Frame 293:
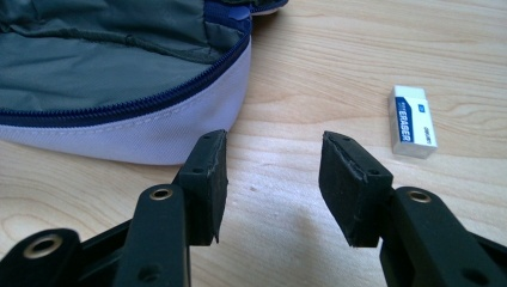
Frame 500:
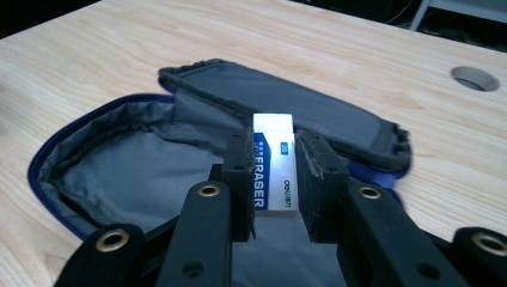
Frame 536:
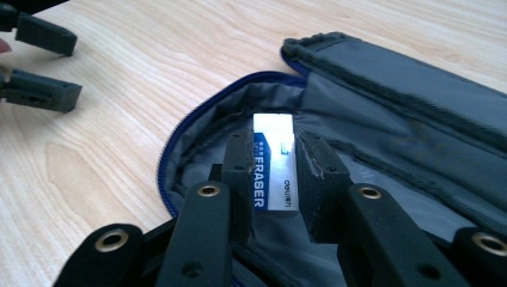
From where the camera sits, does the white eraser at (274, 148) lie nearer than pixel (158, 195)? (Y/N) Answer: Y
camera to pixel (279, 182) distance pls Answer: 91 millimetres
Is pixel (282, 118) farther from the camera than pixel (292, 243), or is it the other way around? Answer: Pixel (292, 243)
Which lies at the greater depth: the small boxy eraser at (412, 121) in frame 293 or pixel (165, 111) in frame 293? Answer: The small boxy eraser at (412, 121) in frame 293
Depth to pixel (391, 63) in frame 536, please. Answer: 183 millimetres
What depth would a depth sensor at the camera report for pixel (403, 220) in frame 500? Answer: 60 millimetres
